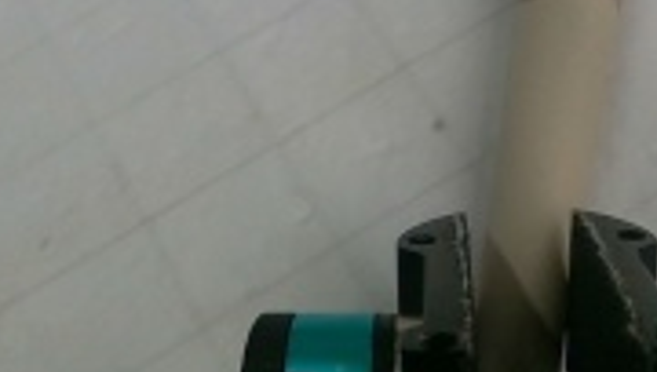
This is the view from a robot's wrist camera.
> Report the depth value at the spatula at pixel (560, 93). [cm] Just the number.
10.0
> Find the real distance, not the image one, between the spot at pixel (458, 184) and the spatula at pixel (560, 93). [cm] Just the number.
2.5
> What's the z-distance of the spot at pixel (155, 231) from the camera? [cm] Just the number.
12.8
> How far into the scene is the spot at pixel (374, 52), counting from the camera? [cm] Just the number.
13.0
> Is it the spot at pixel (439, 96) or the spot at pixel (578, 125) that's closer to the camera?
spot at pixel (578, 125)
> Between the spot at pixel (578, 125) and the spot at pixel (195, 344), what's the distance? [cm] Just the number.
6.4
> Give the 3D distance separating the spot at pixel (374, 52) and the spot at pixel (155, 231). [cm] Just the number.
4.5
